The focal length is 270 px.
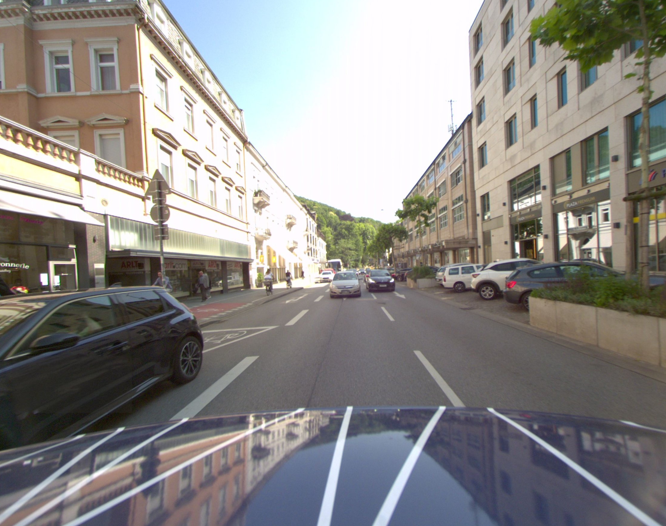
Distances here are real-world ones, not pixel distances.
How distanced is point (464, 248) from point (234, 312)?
93.5 ft

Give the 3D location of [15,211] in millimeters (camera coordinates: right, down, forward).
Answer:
(-9047, -1470, 8523)

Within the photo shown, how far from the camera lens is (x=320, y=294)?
62.1ft

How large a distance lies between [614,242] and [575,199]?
3.85 meters

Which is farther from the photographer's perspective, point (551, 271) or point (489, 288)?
point (489, 288)

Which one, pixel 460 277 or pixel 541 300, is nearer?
pixel 541 300

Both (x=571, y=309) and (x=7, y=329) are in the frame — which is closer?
(x=7, y=329)

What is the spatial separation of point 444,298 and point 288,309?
7880 millimetres

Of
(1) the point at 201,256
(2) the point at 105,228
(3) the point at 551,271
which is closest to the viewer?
(3) the point at 551,271

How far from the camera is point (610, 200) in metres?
13.2

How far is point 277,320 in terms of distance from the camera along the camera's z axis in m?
9.79

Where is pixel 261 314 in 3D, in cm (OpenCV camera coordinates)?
(-293, 217, 1157)

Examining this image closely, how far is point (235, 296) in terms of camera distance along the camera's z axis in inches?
800

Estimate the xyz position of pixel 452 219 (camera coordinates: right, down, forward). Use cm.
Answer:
(1541, -554, 3423)

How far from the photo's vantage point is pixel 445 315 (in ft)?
30.5

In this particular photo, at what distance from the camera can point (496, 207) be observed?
24.2 m

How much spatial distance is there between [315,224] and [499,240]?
57416 mm

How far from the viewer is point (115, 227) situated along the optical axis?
41.9 ft

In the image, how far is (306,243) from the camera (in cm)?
6087

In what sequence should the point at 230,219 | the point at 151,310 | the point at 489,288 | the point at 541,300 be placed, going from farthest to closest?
1. the point at 230,219
2. the point at 489,288
3. the point at 541,300
4. the point at 151,310

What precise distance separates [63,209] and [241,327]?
25.5ft

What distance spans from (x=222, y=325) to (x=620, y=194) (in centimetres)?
1902

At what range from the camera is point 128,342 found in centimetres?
332
